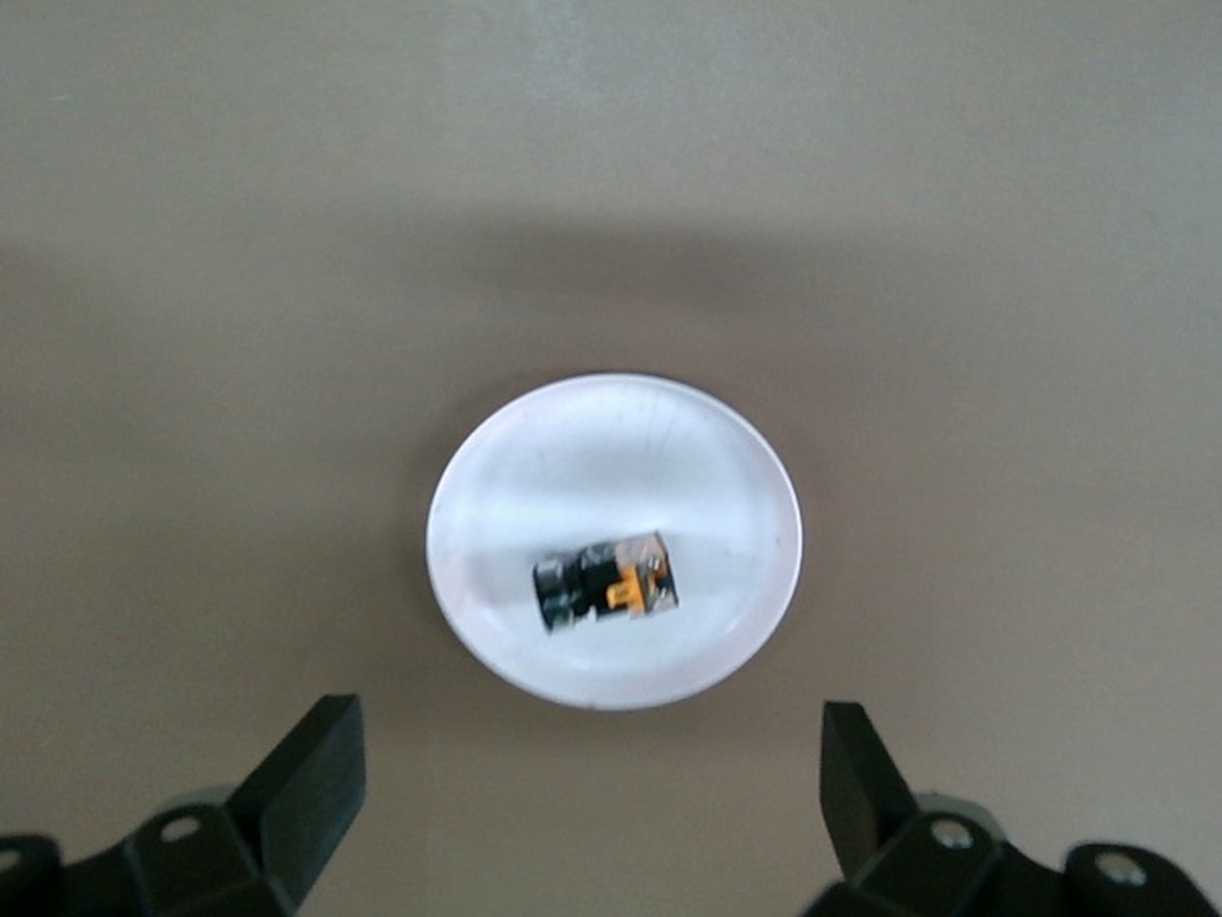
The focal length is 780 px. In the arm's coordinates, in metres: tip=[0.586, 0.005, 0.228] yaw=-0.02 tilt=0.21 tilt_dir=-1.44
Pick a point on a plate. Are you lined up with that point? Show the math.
Plate: at (594, 457)
Where the gripper would land: (609, 411)
Error right in the image ~ -0.008 m
Error up in the image ~ -0.024 m
Image right, in the arm's axes = (cos(yaw), sin(yaw)) = (cos(-0.02), sin(-0.02)) = (1.000, -0.020)
Image up, in the arm's axes = (-sin(yaw), cos(yaw)) = (0.020, 1.000)
Move = error right * image right + error up * image up = -0.008 * (1.000, -0.020) + (-0.024) * (0.020, 1.000) = (-0.008, -0.024) m
Target = tip + move = (0.586, 0.005) + (-0.008, -0.024) = (0.578, -0.019) m
Distance to move = sqrt((-0.008)**2 + (-0.024)**2) = 0.025 m
Lined up (within 0.02 m)? 0.025 >= 0.02, so no
